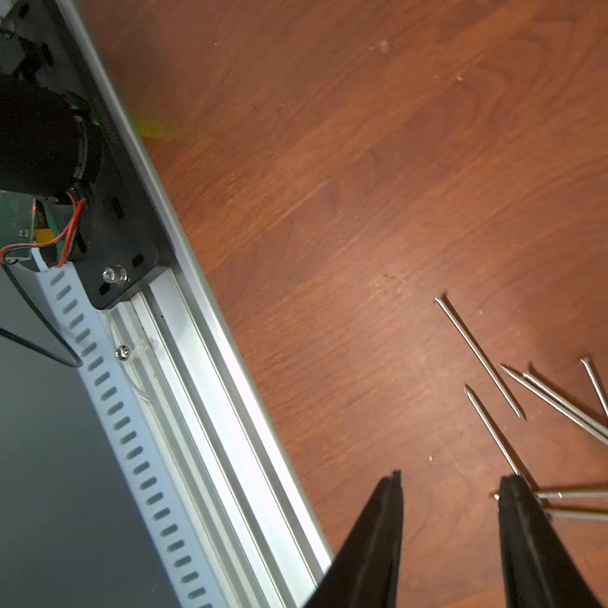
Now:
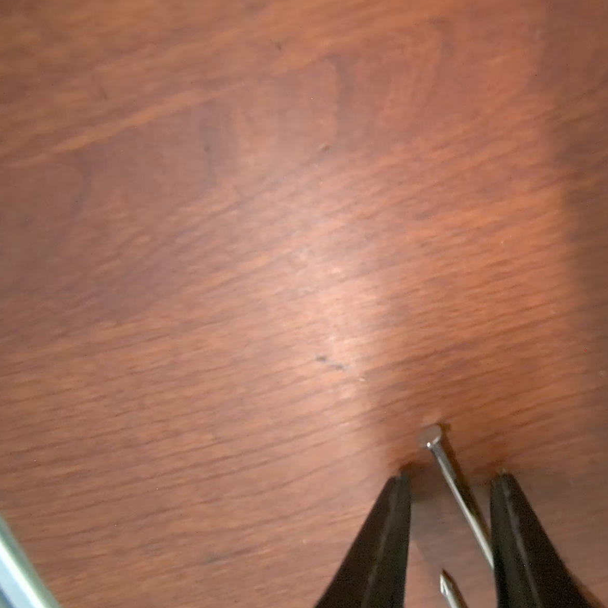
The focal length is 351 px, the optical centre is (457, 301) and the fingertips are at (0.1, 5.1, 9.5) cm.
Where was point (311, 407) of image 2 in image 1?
[384, 302]
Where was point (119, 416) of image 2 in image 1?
[307, 328]
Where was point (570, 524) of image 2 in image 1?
[525, 338]
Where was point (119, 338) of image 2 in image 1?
[305, 289]
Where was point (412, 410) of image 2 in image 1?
[429, 290]
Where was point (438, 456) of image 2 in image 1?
[445, 311]
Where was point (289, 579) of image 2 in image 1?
[388, 407]
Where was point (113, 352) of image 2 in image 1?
[303, 297]
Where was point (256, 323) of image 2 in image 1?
[356, 266]
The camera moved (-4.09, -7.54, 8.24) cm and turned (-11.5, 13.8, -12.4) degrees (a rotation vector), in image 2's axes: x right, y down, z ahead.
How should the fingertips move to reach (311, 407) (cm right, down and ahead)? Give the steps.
In image 1: (384, 302)
Lens distortion: small
Without the rotation = (384, 302) rotated by (11.5, -13.8, 12.4) degrees = (296, 200)
Shift in y = 200 - 407 = -207 px
Pixels from centre = 200 - 301 = -101 px
Depth = (focal length × move down - pixels from centre × move ahead) / shift = (351 × (-7.54) - (-101) × 8.24) / (-207) = (-2646.54 - (-832.24)) / (-207) = -1814.3 / (-207) = 8.8 cm
Right of the camera ≈ -3.7 cm
Down from the camera ≈ 2.5 cm
Offset = (right, down, depth) - fingertips = (-3.7, 2.5, 8.8) - (0.1, 5.1, 9.5) = (-3.8, -2.6, -0.7) cm
Would the fingertips close on that exact spot? no
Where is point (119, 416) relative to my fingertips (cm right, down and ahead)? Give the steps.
In image 1: (307, 328)
Lens distortion: small
Without the rotation = (307, 328) rotated by (11.5, -13.8, 12.4) degrees = (196, 207)
Shift in y = 207 - 416 = -209 px
Pixels from centre = 207 - 301 = -94 px
Depth = (focal length × move down - pixels from centre × move ahead) / shift = (351 × (-7.54) - (-94) × 8.24) / (-209) = (-2646.54 - (-774.56)) / (-209) = -1871.98 / (-209) = 9.0 cm
Right of the camera ≈ -8.7 cm
Down from the camera ≈ 2.8 cm
Offset = (right, down, depth) - fingertips = (-8.7, 2.8, 9.0) - (0.1, 5.1, 9.5) = (-8.8, -2.3, -0.5) cm
Would the fingertips close on that exact spot? no
